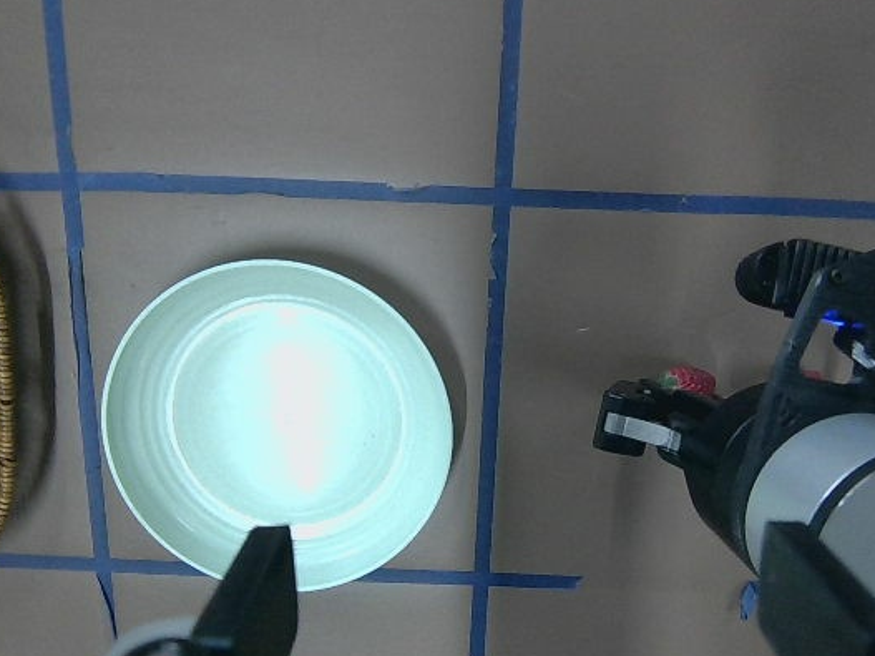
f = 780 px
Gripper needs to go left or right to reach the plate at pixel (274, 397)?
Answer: left
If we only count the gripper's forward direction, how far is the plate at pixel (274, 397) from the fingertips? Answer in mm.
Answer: about 286 millimeters
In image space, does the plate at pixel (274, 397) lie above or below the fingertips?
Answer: above
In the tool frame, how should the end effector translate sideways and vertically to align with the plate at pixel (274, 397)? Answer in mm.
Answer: left 131 millimeters, down 45 millimeters
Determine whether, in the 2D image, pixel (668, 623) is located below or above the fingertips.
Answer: below
